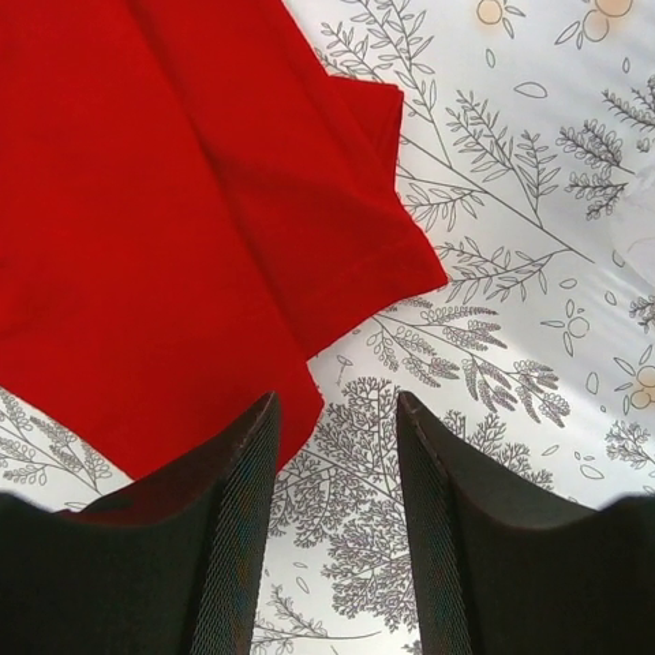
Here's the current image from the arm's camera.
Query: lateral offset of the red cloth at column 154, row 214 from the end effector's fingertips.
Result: Left by 6 centimeters
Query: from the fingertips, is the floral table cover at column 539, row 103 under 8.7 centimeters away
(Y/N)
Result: N
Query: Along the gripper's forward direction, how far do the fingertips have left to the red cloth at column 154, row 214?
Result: 6 centimeters
